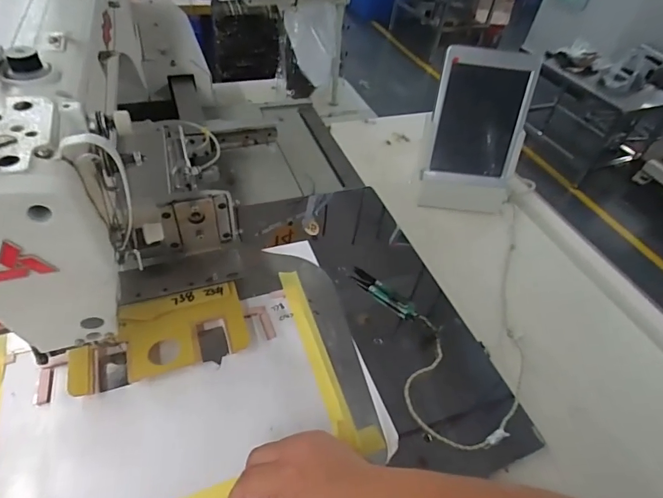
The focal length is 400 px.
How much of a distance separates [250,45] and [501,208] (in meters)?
1.201

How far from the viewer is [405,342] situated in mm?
497

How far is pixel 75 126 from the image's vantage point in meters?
0.315

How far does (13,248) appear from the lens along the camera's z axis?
0.267 m

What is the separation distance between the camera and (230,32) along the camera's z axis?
4.723ft

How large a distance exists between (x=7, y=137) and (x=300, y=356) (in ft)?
1.117

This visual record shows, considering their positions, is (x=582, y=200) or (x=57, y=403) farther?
(x=582, y=200)

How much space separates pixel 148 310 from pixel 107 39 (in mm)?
346

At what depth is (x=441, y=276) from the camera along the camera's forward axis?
61.3cm

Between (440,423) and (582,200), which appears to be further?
(582,200)

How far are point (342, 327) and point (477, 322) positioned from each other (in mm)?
199

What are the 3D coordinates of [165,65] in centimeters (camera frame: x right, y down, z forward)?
(-31.2, -34.4, 75.1)

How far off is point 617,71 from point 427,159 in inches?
81.89

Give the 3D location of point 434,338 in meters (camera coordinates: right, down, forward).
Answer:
(0.129, 0.111, 0.500)

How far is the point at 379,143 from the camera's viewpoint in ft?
2.748

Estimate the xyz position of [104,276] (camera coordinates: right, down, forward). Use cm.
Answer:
(-18.0, 2.2, 31.8)

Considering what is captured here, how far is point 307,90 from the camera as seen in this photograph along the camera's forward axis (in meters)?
1.038

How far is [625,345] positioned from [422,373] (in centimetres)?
35.3

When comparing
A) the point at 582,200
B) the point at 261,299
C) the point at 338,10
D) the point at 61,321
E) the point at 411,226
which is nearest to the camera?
the point at 61,321

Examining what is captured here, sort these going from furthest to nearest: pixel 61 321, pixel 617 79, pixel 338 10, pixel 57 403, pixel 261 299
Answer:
pixel 617 79
pixel 338 10
pixel 261 299
pixel 57 403
pixel 61 321

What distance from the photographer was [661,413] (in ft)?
1.827

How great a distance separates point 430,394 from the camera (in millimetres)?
453
